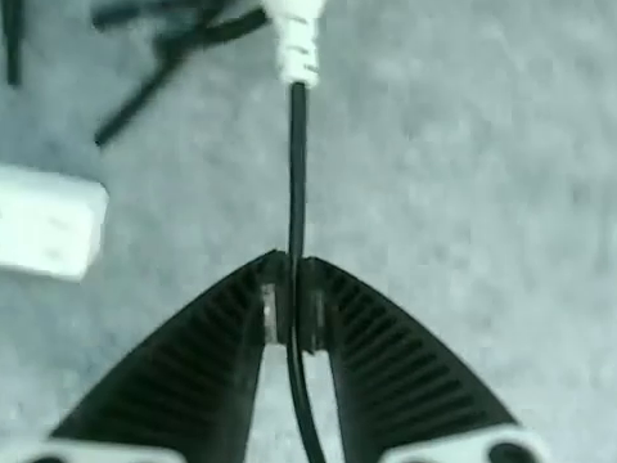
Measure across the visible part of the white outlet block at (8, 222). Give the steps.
True size ≈ 3.4 cm
Opposite edges: (0, 265), (20, 166)
Apparent size = sqrt((20 - 0)^2 + (265 - 166)^2) = 101 px
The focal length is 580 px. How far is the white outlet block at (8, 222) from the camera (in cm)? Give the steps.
Distance = focal length * true size / apparent size = 580 * 3.4 / 101 = 19.5 cm
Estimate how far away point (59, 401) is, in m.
0.25
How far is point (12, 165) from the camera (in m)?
0.20
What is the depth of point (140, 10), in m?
0.18
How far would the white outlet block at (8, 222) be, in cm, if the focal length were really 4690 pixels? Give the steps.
Distance = focal length * true size / apparent size = 4690 * 3.4 / 101 = 157.9 cm
